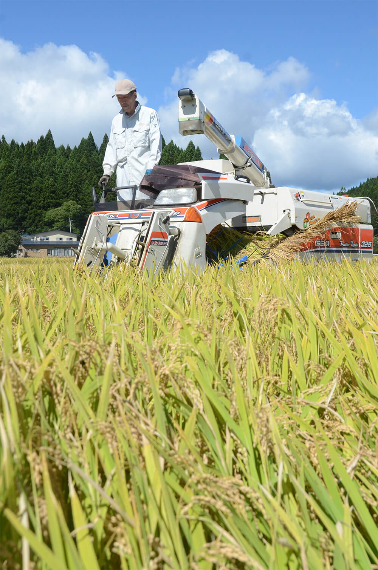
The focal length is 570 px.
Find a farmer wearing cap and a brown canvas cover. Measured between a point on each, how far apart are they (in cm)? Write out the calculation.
Farmer wearing cap: pixel (131, 142), depth ≈ 451.3 cm
Brown canvas cover: pixel (171, 177), depth ≈ 433.6 cm
Difference in the image plane ≈ 45.3 cm
Depth difference = 451.3 − 433.6 = 17.7 cm
Total distance = √(difference in the image plane² + depth difference²) = √(45.3² + 17.7²) = 48.6 cm
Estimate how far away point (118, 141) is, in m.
4.566
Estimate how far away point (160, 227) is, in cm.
383.5
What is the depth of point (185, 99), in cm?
444.4
